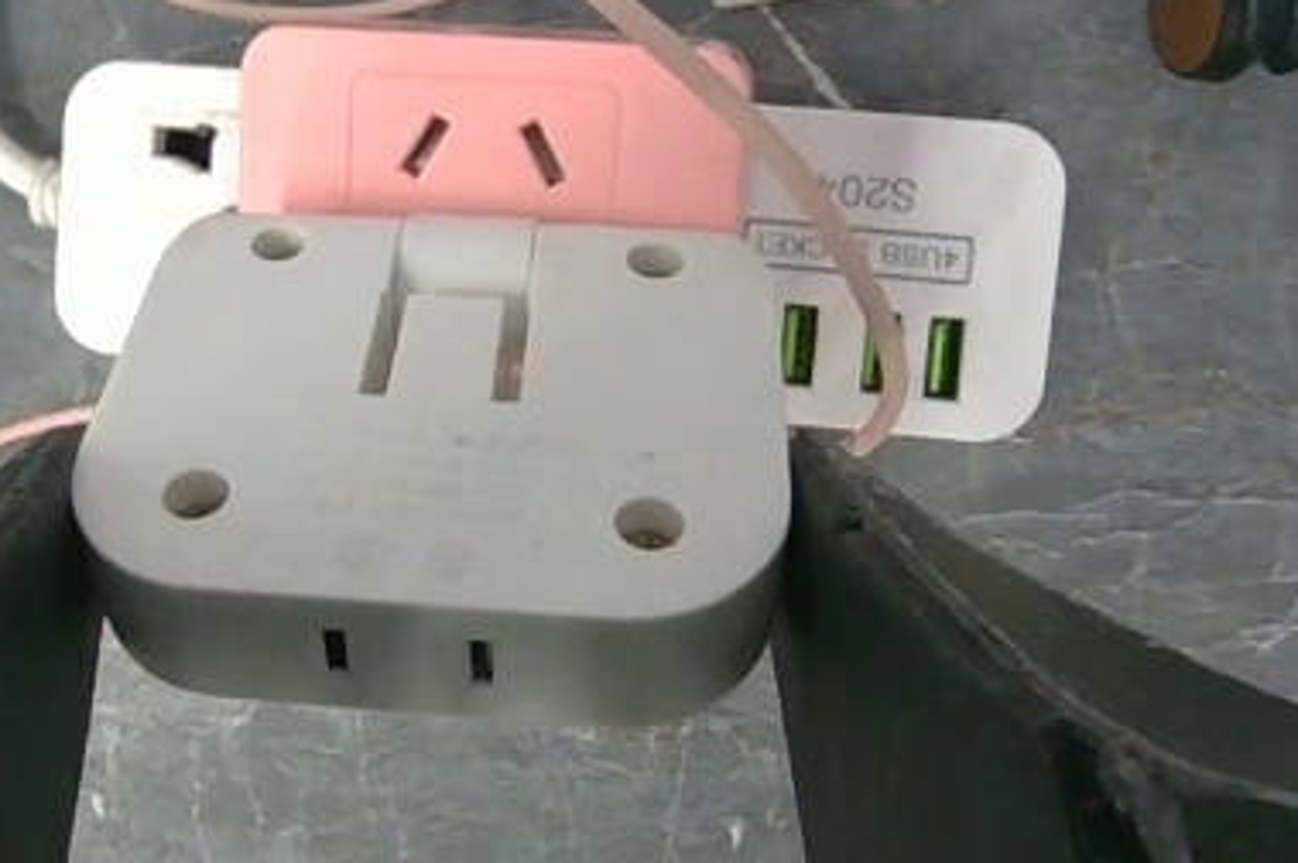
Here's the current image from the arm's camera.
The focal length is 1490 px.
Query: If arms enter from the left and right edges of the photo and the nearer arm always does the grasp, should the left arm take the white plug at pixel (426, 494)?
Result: yes
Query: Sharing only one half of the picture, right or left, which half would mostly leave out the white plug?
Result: right
